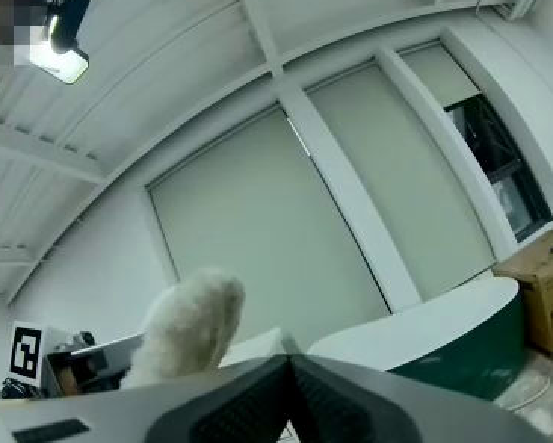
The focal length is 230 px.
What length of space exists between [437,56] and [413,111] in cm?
78.8

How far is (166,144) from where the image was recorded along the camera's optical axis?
1.913 metres

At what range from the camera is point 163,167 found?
1975 millimetres

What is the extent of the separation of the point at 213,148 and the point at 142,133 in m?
0.636

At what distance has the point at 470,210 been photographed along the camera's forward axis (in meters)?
1.444

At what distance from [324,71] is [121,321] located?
2854 millimetres

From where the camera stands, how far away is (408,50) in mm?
1702

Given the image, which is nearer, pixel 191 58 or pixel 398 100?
pixel 191 58

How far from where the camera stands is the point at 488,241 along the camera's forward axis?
1.373 metres

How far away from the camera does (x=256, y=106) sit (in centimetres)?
185.1

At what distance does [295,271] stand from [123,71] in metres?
1.924

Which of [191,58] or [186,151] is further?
[186,151]

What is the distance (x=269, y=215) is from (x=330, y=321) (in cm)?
93.3

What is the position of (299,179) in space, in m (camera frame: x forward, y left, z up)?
(1.766, -0.181, 0.333)

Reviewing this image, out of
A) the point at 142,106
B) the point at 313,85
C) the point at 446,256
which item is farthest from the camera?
the point at 313,85

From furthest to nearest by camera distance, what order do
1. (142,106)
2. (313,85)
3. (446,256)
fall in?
(313,85)
(142,106)
(446,256)

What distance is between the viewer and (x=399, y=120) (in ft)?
5.454

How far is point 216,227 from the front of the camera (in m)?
1.864

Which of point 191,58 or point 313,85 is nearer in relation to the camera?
point 191,58

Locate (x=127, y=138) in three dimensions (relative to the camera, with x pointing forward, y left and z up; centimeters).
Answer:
(180.5, 132.2, 74.3)

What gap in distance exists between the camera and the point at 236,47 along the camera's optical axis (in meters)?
1.537

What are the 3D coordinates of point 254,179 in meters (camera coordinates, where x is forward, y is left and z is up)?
(1.845, 0.180, 0.344)

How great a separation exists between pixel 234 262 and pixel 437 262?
62.18 inches
